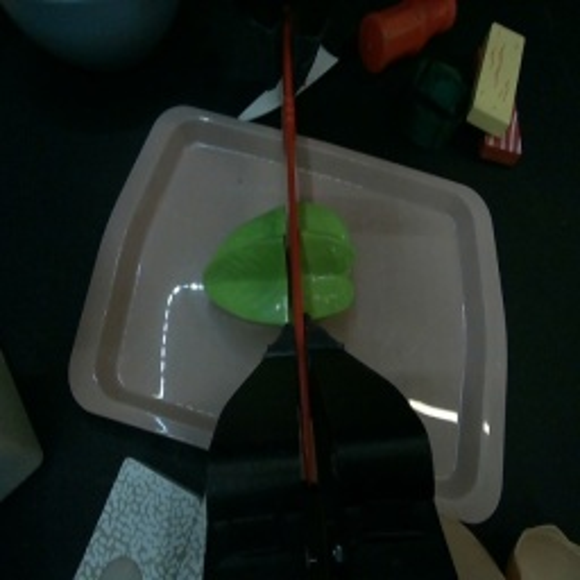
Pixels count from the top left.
**Please verify whether the lens is less than 50 cm from the tray @ column 150, row 227.**
yes

**Please verify whether the lens is less than 10 cm from pixel column 504, row 322.**
no

**Please verify whether the lens is less than 8 cm from pixel column 80, row 243.**
no

**Please verify whether the lens is less than 50 cm from pixel column 252, row 94.**
yes

